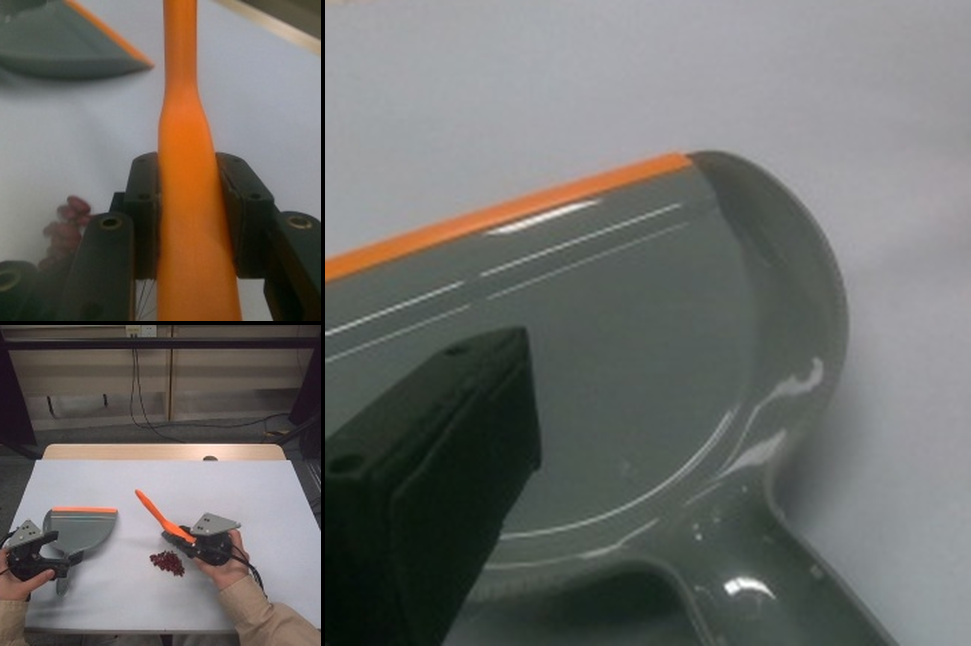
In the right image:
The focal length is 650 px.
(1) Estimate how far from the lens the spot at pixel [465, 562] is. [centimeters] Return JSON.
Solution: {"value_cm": 7.9}
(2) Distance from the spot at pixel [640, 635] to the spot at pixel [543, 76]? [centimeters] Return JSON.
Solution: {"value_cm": 24.7}
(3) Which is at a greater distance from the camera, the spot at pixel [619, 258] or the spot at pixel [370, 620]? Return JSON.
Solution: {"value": "spot at pixel [619, 258]"}
